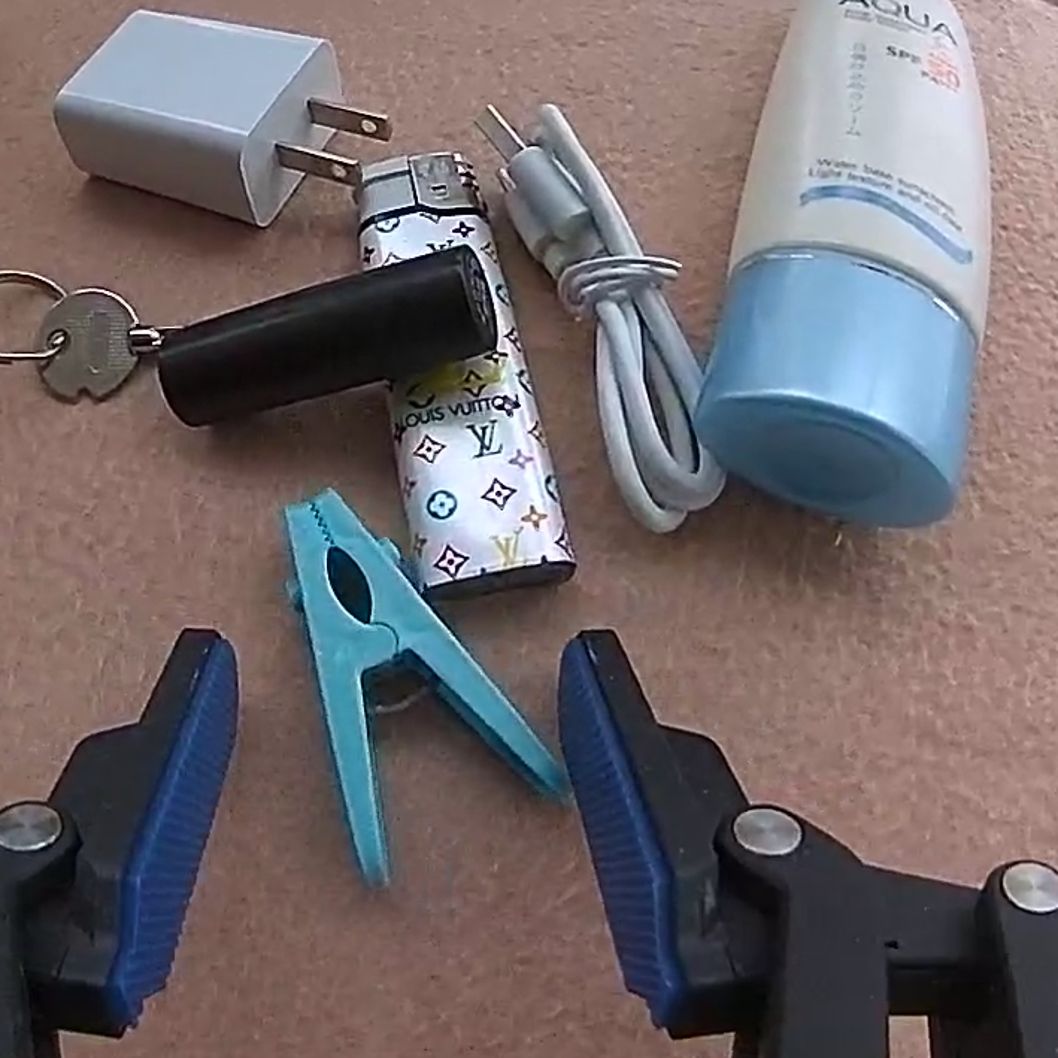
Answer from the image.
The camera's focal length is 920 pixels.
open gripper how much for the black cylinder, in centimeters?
1.6 centimetres
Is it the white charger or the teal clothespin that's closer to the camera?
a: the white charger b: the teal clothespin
b
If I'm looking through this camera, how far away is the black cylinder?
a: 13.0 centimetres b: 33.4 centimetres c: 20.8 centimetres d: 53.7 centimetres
a
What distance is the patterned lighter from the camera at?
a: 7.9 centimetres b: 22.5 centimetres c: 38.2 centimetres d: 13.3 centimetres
d
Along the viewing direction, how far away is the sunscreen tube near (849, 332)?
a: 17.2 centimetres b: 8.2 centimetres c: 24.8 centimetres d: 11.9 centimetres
d
